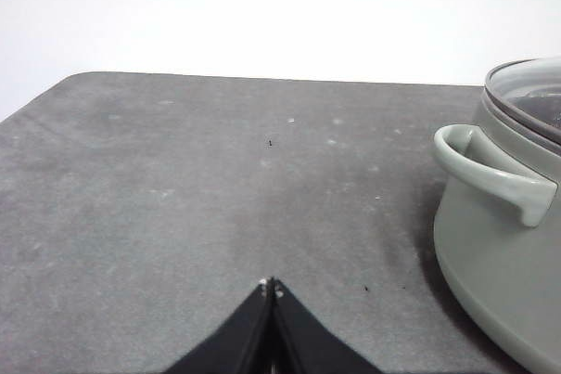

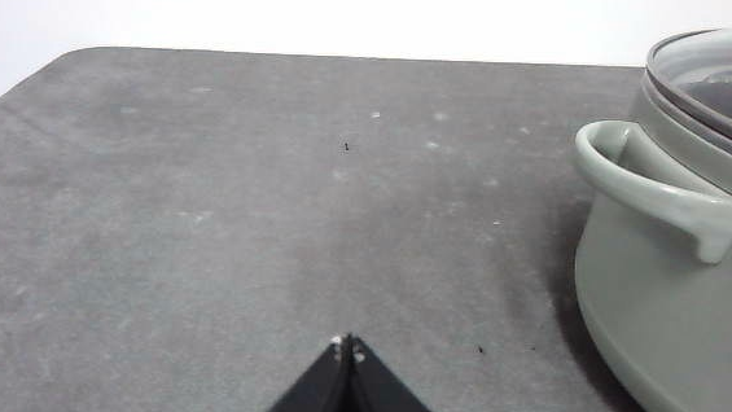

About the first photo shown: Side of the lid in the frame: right.
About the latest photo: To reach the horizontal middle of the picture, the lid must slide left.
